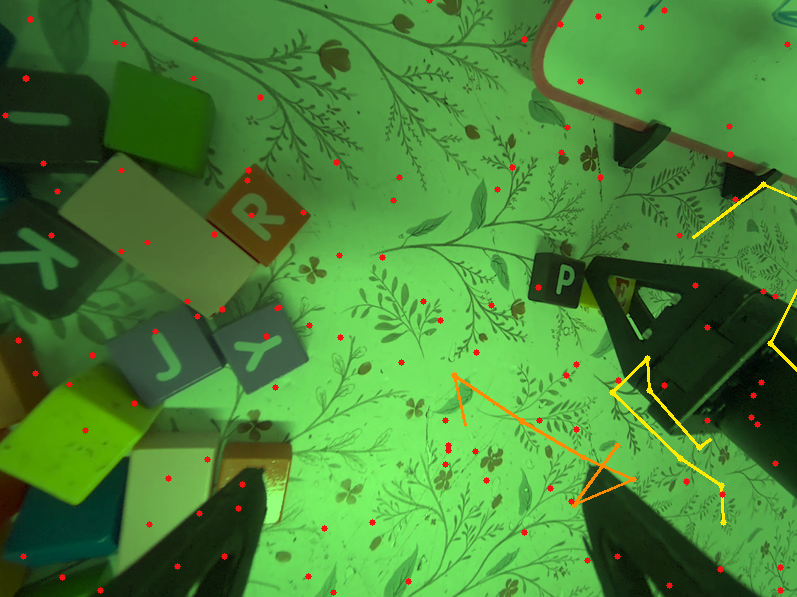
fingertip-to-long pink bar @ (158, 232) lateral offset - 10.7cm to the left
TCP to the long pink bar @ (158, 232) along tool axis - 6.5cm
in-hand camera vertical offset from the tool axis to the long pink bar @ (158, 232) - 5.0cm up
